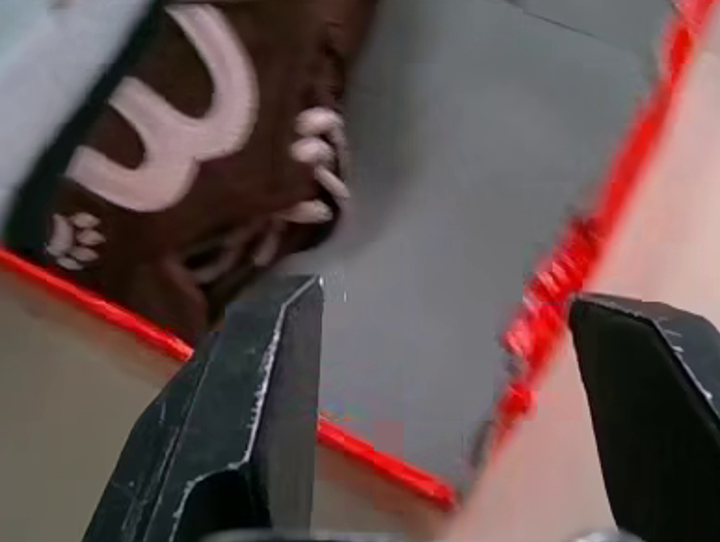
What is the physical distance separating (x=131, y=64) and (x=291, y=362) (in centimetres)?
16.9

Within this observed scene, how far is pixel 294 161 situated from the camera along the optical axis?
21.6 cm

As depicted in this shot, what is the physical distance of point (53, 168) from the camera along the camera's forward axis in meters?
0.21

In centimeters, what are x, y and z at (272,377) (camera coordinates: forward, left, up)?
(7.1, 0.8, -1.0)

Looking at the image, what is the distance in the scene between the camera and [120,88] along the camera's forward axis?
0.22 meters

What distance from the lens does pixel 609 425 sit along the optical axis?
9.1 cm

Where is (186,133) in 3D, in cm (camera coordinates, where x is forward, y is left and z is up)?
(21.4, 5.0, 4.0)

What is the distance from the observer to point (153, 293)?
0.675ft

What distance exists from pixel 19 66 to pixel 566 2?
0.18m

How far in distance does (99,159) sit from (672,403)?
0.583ft

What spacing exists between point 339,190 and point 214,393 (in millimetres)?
166

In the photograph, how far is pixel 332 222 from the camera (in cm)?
23.7

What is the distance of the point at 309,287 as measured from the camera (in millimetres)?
92

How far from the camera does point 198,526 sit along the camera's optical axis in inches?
2.34

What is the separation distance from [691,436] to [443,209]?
0.579 feet

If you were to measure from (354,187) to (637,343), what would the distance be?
0.566 ft

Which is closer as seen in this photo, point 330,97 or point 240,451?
point 240,451

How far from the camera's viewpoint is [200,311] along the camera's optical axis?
206 millimetres

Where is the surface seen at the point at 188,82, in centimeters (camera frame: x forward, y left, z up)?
(21.7, 5.0, 5.5)

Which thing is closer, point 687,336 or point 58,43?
point 687,336
